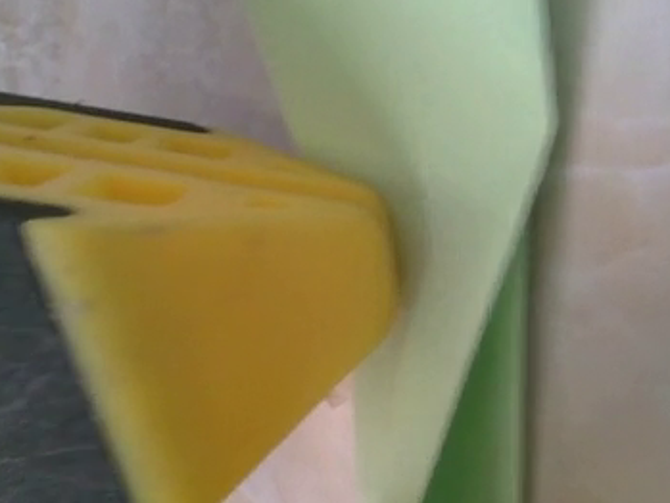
Q: camera to the paper at pixel (411, 81) distance pls
A: Approximately 93 millimetres.
Q: Please compute the straight-line distance between the paper at pixel (411, 81) and pixel (559, 148).
A: Somewhere around 23 millimetres.
Q: Which object lies further away from the lens, pixel (388, 166) or pixel (23, 375)?
A: Pixel (388, 166), by depth.
Q: Estimate how far from the lens pixel (250, 212) is.
A: Depth: 79 millimetres.
Q: Any idea how far pixel (279, 100) is from pixel (388, 166)?
A: They're about 32 millimetres apart.
